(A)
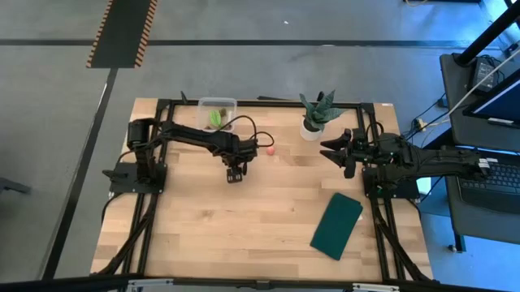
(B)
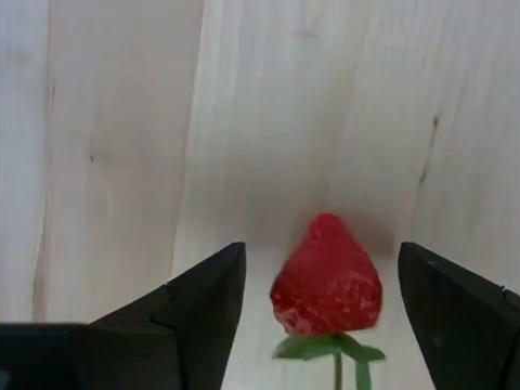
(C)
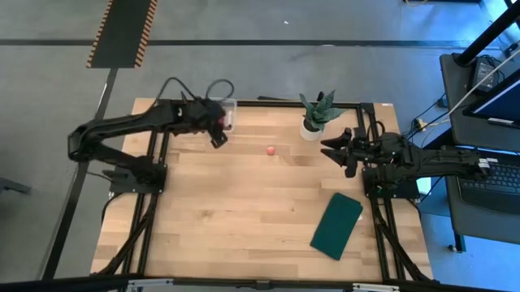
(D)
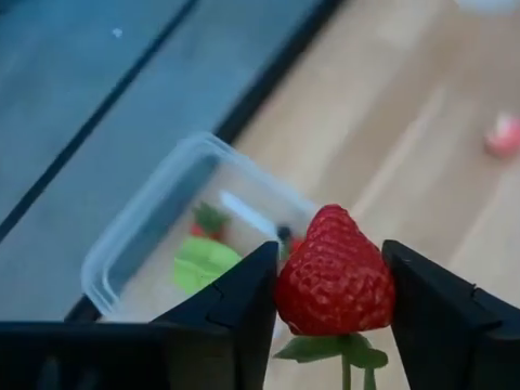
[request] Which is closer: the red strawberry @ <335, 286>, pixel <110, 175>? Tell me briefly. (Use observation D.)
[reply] The red strawberry @ <335, 286>, it seems.
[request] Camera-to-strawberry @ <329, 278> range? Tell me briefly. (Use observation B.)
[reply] Looks like 92 mm.
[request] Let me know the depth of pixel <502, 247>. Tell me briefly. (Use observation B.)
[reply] Approximately 99 mm.
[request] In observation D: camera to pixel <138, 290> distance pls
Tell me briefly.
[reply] I'd say 313 mm.
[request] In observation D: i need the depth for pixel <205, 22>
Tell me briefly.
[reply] Its depth is about 1531 mm.
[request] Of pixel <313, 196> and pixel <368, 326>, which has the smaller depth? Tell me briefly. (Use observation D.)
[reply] Pixel <368, 326> is nearer.
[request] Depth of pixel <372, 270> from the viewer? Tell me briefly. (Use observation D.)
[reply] That's 84 mm.
